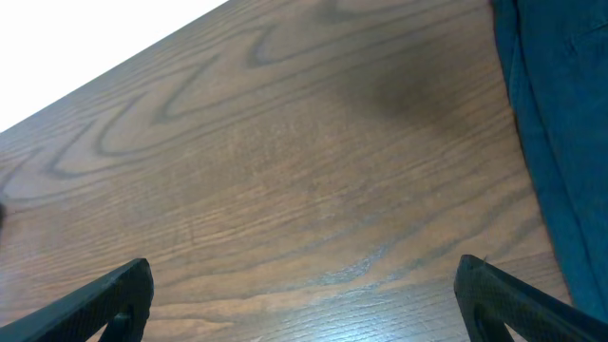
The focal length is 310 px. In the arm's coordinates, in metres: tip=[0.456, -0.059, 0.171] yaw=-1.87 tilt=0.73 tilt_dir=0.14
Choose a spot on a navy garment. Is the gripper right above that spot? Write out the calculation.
Navy garment: pixel (552, 32)
Where the gripper would land: (376, 255)
Gap right in the image ≈ 0.141 m
Gap up in the image ≈ 0.168 m
Image right, in the arm's axes = (cos(yaw), sin(yaw)) = (cos(-1.87), sin(-1.87)) = (-0.295, -0.956)
Image up, in the arm's axes = (-sin(yaw), cos(yaw)) = (0.956, -0.295)
Move = gap right · image right + gap up · image up = 0.141 · (-0.295, -0.956) + 0.168 · (0.956, -0.295) = (0.119, -0.184) m
Goal = tip + move = (0.456, -0.059) + (0.119, -0.184) = (0.575, -0.243) m
Distance to move = √(0.119² + (-0.184)²) = 0.219 m
Lined up (within 0.02 m)? 0.219 ≥ 0.02, so no
